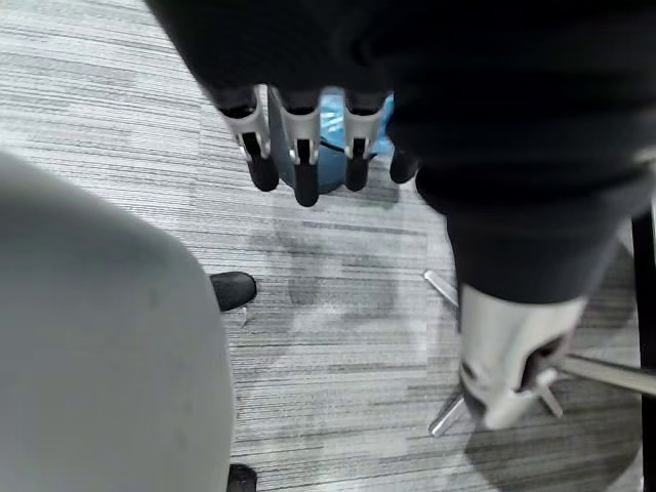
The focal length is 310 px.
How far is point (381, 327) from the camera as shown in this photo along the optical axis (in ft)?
2.101

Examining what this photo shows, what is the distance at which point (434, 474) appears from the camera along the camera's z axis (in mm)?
641

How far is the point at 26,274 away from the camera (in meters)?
0.094

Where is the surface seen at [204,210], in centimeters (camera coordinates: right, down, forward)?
(-24.4, -8.0, 56.3)

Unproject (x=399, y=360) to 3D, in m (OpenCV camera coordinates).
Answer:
(0.126, 0.219, 0.644)

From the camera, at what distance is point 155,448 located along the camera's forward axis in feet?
0.446

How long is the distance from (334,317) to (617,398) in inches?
30.48

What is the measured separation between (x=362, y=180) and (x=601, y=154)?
14.5 centimetres

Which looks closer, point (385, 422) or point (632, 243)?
point (385, 422)

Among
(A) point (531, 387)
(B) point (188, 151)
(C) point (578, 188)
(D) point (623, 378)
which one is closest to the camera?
(C) point (578, 188)

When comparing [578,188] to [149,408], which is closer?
[578,188]

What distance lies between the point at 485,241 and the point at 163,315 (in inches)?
5.68

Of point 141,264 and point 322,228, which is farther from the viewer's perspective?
point 322,228

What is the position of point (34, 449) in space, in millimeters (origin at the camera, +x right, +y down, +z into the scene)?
(-92, 58, 91)

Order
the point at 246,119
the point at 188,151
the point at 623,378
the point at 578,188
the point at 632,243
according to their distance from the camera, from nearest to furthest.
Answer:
the point at 578,188 → the point at 246,119 → the point at 623,378 → the point at 188,151 → the point at 632,243

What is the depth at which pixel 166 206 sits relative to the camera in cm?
54.6

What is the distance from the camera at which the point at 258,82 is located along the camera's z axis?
3.01 inches

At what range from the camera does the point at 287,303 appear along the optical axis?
590mm

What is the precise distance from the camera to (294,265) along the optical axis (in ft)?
1.971

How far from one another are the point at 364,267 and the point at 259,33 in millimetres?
590

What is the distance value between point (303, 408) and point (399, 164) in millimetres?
549

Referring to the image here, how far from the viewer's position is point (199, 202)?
22.14 inches

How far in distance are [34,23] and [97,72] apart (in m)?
0.134
